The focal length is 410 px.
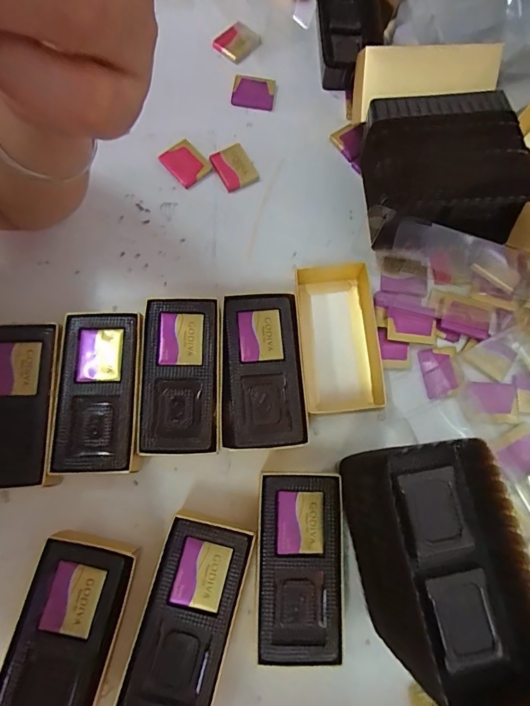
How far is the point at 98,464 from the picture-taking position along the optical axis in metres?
0.275

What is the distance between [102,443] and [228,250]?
18.6cm

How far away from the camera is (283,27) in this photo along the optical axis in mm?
421

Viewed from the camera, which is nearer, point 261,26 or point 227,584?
point 227,584

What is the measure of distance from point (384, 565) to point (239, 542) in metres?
0.094

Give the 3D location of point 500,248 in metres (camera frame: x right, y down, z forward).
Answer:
(0.195, -0.086, 0.335)

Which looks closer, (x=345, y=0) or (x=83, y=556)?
(x=83, y=556)

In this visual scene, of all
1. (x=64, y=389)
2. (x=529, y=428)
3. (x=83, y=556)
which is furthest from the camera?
(x=529, y=428)

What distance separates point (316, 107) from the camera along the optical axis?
15.86 inches

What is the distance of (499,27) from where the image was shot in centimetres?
38.7

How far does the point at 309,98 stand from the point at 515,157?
20.6cm

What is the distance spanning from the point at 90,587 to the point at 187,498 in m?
0.080

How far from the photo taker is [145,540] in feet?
0.950

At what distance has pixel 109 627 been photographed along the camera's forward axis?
0.254 m

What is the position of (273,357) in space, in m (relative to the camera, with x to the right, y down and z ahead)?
(0.007, 0.003, 0.298)

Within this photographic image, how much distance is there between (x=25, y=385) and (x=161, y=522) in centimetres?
13.7

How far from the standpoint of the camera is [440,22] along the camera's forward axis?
0.379 metres

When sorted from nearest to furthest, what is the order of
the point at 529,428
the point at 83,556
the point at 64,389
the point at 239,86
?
the point at 83,556
the point at 64,389
the point at 529,428
the point at 239,86

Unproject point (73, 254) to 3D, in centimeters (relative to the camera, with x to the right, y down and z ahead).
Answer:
(-16.2, -8.4, 34.3)

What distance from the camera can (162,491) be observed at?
0.985 feet

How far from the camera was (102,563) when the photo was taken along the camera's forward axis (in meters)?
0.256

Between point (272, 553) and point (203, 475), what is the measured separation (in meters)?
0.075

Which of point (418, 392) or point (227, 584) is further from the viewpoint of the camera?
point (418, 392)
